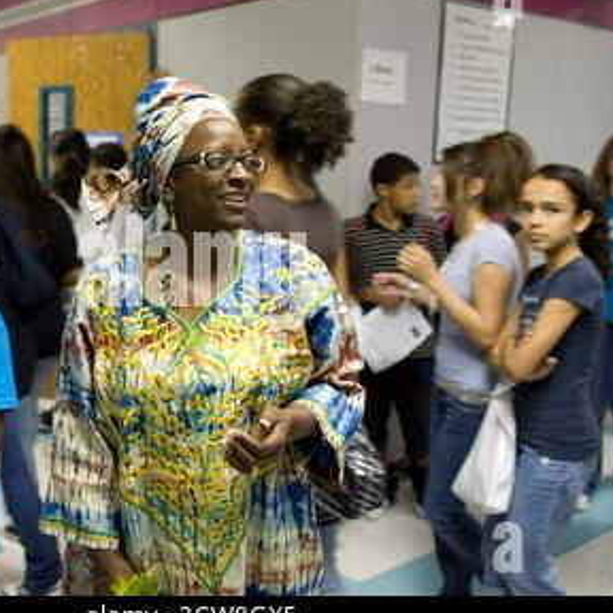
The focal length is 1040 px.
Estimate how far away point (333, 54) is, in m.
2.47
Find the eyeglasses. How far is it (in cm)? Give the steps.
Position in the image: (224, 162)
Edges: (173, 162), (264, 162)
Apparent size = 264 − 173 = 91 px
Actual size ≈ 13.5 cm
Distance = focal length × actual size / apparent size = 1040 × 13.5 / 91 = 154.3 cm
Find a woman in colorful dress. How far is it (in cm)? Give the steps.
Position in the image: (199, 375)
Edges: (194, 592), (199, 90)
Apparent size = √((199 − 194)² + (592 − 90)²) = 502 px
Actual size ≈ 79.9 cm
Distance = focal length × actual size / apparent size = 1040 × 79.9 / 502 = 165.5 cm
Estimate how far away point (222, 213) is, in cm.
154.1
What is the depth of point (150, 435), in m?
1.65
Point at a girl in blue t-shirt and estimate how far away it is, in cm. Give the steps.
Position in the image: (458, 343)
Edges: (450, 594), (467, 143)
Apparent size = √((467 − 450)² + (594 − 143)²) = 451 px
Actual size ≈ 124.5 cm
Distance = focal length × actual size / apparent size = 1040 × 124.5 / 451 = 287.1 cm
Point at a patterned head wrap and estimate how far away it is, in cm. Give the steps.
Position in the image: (154, 145)
Edges: (96, 222), (199, 86)
Apparent size = √((199 − 96)² + (222 − 86)²) = 171 px
Actual size ≈ 26.0 cm
Distance = focal length × actual size / apparent size = 1040 × 26.0 / 171 = 158.1 cm
